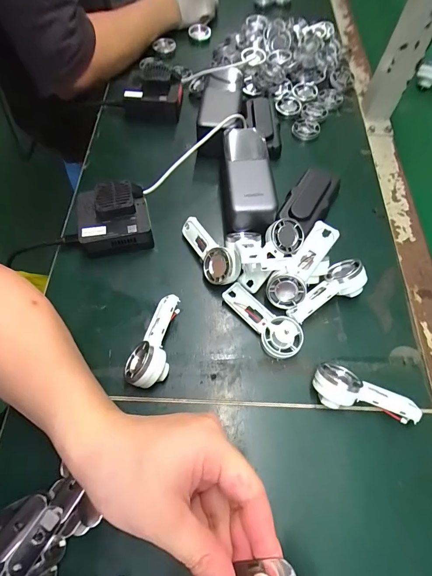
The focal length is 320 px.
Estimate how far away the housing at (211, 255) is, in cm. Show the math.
Endpoints: (192, 216), (228, 284)
True size ≈ 8.7 cm
Size in the image = √((228 − 192)² + (284 − 216)²) = 77 px
Depth = focal length × true size ÷ size in the image = 320 × 8.7 ÷ 77 = 36.2 cm
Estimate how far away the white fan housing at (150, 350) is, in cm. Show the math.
Endpoints: (178, 297), (133, 386)
True size ≈ 9.8 cm
Size in the image = √((178 − 133)² + (386 − 297)²) = 100 px
Depth = focal length × true size ÷ size in the image = 320 × 9.8 ÷ 100 = 31.4 cm
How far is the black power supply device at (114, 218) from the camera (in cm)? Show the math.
Endpoints: (76, 218), (150, 218)
True size ≈ 8.5 cm
Size in the image = 150 − 76 = 74 px
Depth = focal length × true size ÷ size in the image = 320 × 8.5 ÷ 74 = 36.8 cm
